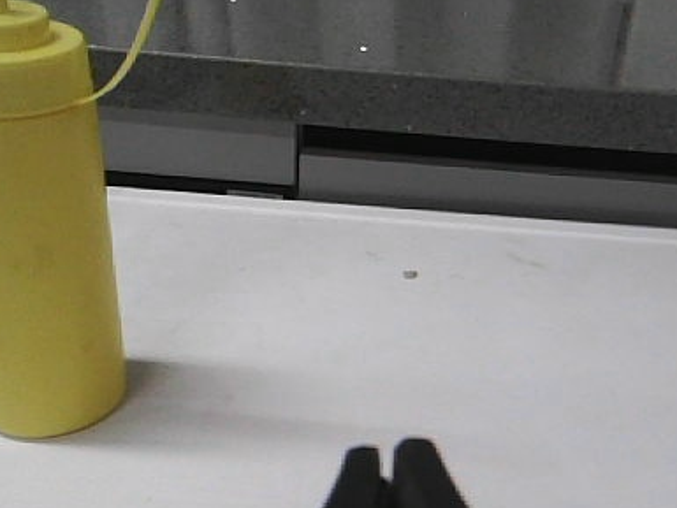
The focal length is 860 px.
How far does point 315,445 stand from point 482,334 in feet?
0.41

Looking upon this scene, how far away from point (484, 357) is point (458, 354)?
0.01 metres

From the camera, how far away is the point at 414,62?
56.5 cm

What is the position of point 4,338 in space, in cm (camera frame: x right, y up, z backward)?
(-13.0, -3.3, -34.7)

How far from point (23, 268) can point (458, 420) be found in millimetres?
196

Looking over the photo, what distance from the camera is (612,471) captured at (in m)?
0.36

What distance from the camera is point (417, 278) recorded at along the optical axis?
509 millimetres

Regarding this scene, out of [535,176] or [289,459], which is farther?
[535,176]

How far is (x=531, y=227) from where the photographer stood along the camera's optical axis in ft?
1.87

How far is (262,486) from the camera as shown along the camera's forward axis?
1.162 feet

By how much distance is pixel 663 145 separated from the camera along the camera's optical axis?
0.54m

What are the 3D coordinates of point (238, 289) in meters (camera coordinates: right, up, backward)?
(-0.057, -0.020, -0.494)

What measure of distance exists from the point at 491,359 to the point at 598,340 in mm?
63

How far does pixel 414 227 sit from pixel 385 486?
0.47m

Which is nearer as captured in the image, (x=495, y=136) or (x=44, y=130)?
(x=44, y=130)

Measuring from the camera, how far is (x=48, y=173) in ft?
1.04

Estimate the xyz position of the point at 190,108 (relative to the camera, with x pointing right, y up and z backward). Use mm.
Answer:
(-95, 94, -571)

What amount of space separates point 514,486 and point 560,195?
10.92 inches

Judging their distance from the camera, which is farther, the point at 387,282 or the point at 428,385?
the point at 387,282

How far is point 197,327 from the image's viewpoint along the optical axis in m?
0.46

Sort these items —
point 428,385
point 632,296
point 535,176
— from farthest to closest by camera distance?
point 535,176 → point 632,296 → point 428,385

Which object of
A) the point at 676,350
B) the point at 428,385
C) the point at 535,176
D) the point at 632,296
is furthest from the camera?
the point at 535,176

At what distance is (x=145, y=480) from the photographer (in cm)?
35.5
